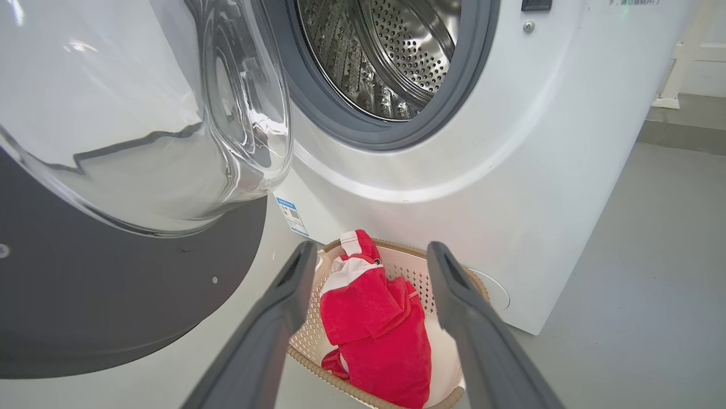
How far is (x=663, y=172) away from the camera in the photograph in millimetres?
688

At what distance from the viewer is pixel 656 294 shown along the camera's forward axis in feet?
1.510

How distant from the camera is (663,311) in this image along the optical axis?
436mm

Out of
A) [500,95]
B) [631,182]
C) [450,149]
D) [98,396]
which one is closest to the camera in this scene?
[500,95]

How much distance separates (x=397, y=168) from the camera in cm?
40.8

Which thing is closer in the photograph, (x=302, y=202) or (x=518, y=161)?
(x=518, y=161)

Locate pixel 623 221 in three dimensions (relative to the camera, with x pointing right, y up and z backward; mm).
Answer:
(577, -38, -594)

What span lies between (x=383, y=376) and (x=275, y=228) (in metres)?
0.537

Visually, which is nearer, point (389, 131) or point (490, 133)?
point (490, 133)

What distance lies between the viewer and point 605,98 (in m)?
0.210

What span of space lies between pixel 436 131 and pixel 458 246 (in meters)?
0.171

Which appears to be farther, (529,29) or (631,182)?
(631,182)

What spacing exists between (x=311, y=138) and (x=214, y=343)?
445 millimetres

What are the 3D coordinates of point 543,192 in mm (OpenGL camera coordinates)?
(188, 12, -284)

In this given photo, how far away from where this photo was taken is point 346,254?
18.80 inches

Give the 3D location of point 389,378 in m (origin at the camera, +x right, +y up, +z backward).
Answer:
(0.038, -0.232, -0.366)

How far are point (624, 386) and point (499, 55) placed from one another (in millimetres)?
477

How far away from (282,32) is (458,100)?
11.29 inches

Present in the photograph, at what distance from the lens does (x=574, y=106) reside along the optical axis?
225 mm

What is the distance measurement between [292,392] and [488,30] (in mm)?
551

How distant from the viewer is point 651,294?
1.514ft

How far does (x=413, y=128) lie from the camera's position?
34.6cm

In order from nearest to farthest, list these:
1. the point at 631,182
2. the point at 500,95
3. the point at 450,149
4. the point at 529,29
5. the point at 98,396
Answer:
the point at 529,29 < the point at 500,95 < the point at 450,149 < the point at 98,396 < the point at 631,182
